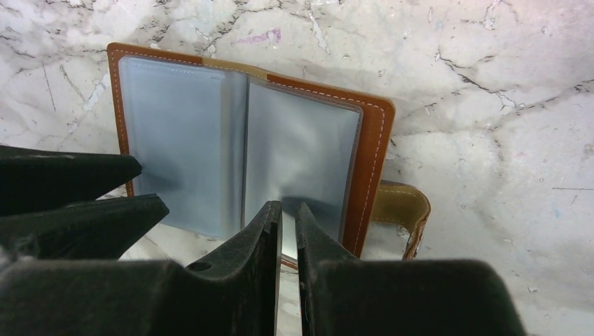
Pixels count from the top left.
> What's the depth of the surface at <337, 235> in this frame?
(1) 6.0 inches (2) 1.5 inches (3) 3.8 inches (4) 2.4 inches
(1) 6.0 inches
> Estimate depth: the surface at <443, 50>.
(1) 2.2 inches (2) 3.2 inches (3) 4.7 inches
(3) 4.7 inches
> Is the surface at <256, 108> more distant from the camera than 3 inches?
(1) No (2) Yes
(2) Yes
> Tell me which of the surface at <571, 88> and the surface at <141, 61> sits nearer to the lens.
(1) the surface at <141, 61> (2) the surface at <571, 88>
(2) the surface at <571, 88>
